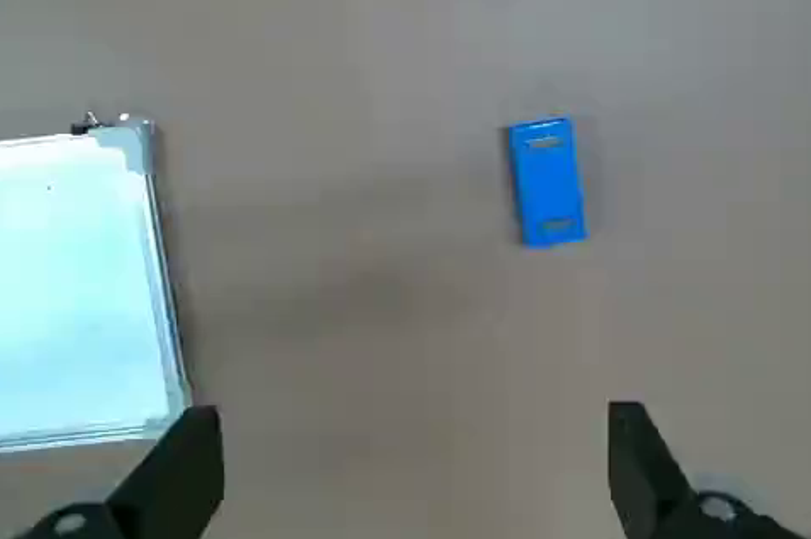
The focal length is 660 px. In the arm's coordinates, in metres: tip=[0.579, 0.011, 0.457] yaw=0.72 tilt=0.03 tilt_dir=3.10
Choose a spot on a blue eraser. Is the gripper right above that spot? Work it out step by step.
Blue eraser: pixel (550, 182)
Spot straight below the gripper: (458, 189)
Error right in the image ~ 0.079 m
Error up in the image ~ 0.010 m
Image right, in the arm's axes = (cos(yaw), sin(yaw)) = (cos(0.72), sin(0.72)) = (0.752, 0.659)
Image up, in the arm's axes = (-sin(yaw), cos(yaw)) = (-0.659, 0.752)
Move = error right * image right + error up * image up = 0.079 * (0.752, 0.659) + 0.010 * (-0.659, 0.752) = (0.053, 0.060) m
Target = tip + move = (0.579, 0.011) + (0.053, 0.060) = (0.632, 0.071) m
Length of the move = sqrt(0.053**2 + 0.060**2) = 0.080 m
Lined up (within 0.02 m)? 0.080 >= 0.02, so no
